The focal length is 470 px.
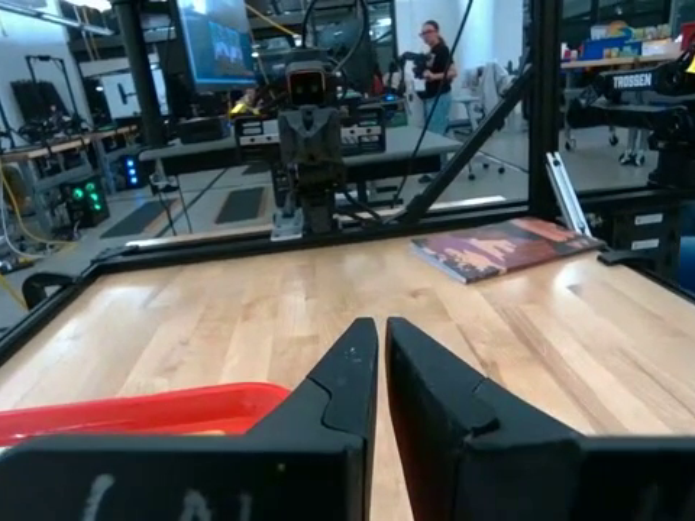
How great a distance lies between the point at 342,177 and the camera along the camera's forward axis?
28.96 inches

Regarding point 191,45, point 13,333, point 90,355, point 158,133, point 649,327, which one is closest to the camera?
point 649,327

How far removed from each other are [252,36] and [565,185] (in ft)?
4.019

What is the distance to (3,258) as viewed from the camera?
4.366 m

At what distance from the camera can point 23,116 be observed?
503.7cm

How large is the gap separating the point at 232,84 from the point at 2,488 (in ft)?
4.621

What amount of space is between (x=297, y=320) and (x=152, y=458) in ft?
1.689

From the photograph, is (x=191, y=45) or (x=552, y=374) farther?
(x=191, y=45)

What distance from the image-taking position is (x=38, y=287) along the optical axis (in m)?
0.688

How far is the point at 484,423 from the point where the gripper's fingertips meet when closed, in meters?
0.050

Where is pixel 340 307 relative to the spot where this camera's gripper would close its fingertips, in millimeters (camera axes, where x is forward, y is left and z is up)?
(451, 16, -36)

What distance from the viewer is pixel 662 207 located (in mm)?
795

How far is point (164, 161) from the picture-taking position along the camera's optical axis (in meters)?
1.170

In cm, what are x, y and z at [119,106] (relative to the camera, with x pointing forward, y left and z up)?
(602.3, 297.5, 201.0)

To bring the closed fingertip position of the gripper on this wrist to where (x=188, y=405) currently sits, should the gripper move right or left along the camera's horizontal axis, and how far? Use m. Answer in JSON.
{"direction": "left", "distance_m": 0.139}

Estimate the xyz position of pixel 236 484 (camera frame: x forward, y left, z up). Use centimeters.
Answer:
(3.5, 0.8, -1.7)

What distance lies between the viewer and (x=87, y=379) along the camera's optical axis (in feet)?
1.543

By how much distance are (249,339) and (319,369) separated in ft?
1.479

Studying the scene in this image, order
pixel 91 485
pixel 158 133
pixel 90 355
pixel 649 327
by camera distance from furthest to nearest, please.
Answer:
1. pixel 158 133
2. pixel 90 355
3. pixel 649 327
4. pixel 91 485

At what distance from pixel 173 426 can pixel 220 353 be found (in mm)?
118

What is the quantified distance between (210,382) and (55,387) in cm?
16.8

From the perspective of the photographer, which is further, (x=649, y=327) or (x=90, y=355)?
(x=90, y=355)

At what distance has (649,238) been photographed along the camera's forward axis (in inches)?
31.85

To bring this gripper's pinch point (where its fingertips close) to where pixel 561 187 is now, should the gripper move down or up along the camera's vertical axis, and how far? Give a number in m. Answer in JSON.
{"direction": "up", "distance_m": 0.133}

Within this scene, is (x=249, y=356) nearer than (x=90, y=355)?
Yes

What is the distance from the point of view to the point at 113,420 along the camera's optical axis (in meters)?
0.381

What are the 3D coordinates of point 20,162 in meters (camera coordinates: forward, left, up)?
(4.907, 3.503, 1.048)
